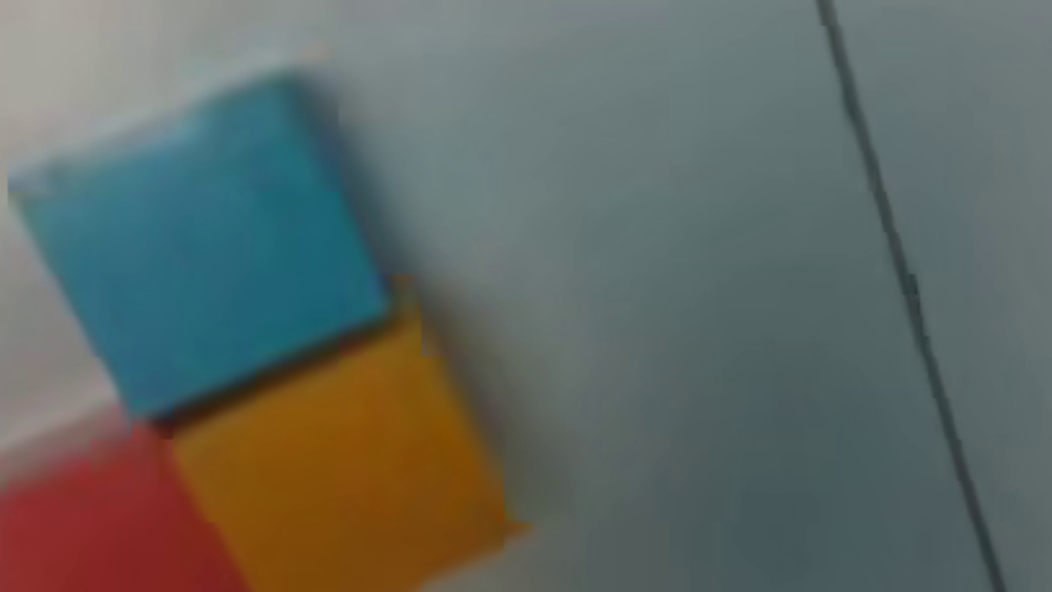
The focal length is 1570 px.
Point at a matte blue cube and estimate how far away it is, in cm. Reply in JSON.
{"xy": [200, 244], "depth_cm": 24.1}
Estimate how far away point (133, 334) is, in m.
0.240
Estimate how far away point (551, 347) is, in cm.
28.2
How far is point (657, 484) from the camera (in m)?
0.290
